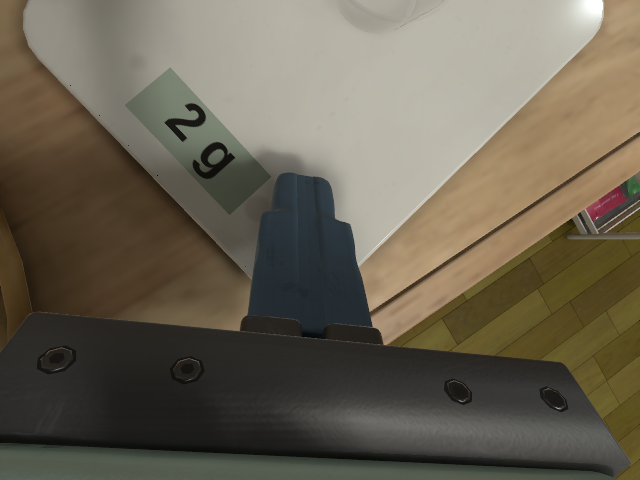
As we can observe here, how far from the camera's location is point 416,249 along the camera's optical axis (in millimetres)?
199

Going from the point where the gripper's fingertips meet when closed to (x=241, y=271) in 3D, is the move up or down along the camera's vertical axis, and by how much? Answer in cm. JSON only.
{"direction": "down", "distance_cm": 2.7}

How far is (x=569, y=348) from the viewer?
1116 mm

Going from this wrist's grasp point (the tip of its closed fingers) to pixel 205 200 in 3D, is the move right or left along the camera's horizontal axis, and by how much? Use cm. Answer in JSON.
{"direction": "left", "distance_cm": 3.9}

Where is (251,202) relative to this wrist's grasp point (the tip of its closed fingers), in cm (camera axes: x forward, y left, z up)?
(1.6, 2.1, 0.3)

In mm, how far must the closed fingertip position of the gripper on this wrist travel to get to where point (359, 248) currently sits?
38

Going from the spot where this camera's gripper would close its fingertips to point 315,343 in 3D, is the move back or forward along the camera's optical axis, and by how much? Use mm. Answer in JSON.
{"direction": "back", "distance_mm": 85}

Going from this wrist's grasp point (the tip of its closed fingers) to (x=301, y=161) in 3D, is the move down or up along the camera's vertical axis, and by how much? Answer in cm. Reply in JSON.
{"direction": "up", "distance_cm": 2.1}

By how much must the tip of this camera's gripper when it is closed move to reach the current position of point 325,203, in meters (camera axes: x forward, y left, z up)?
(-0.023, -0.010, -0.001)

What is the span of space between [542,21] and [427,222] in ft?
0.36

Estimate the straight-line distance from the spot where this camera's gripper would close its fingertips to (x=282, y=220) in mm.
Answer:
39

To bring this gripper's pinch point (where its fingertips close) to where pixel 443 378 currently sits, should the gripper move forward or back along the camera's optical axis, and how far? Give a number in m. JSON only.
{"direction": "back", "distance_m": 0.086}

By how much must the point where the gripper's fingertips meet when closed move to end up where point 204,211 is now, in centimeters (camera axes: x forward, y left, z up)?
(1.2, 4.0, -0.1)

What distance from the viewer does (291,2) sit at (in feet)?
0.56

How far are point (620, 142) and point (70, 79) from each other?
0.27 meters

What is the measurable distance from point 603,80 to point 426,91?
113 mm

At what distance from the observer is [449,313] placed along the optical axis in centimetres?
105.8

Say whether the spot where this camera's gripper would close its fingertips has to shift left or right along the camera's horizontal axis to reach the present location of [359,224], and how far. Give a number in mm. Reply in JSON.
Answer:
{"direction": "right", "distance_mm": 26}

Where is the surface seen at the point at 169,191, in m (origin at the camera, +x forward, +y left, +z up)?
(0.163, 0.062, 0.020)

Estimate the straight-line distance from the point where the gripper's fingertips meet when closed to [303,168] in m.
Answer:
0.03
